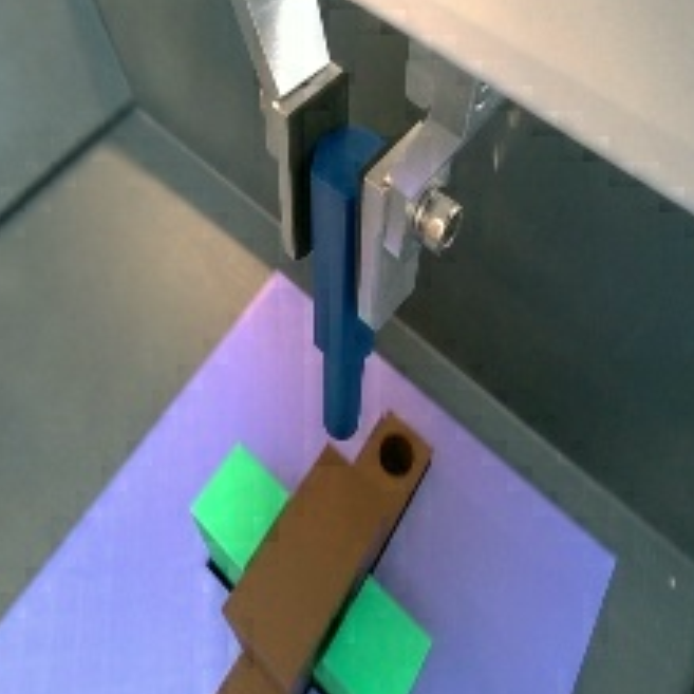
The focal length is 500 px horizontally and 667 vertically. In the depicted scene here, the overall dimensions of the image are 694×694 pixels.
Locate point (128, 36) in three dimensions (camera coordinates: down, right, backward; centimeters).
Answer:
(-20.2, -18.9, -42.0)

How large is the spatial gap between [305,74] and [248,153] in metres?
0.280

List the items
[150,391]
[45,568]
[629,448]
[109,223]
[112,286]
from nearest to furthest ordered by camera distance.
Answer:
[45,568] → [629,448] → [150,391] → [112,286] → [109,223]

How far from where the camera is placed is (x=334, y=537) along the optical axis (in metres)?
0.174

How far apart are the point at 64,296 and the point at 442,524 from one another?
0.301 metres

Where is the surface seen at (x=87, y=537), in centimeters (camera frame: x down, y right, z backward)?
(7.3, -13.3, -24.2)

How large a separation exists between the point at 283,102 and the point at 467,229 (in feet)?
0.705

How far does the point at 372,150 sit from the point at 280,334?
0.177m

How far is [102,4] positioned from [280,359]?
0.314 metres

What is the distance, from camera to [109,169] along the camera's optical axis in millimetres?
420

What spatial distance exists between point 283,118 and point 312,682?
0.190 m

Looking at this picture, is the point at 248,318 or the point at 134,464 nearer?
the point at 134,464

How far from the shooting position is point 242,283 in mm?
381

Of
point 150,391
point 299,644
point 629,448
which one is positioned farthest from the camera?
point 150,391

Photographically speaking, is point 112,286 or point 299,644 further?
point 112,286

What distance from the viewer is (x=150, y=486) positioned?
25.6cm

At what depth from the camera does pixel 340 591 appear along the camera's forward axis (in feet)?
0.547

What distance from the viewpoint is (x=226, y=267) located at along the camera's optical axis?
38.6cm

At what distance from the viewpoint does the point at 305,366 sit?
0.293 meters

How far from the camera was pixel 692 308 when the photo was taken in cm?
26.4

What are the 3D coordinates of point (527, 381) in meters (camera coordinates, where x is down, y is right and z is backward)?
(0.018, 0.121, -0.337)

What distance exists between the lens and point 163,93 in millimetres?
425
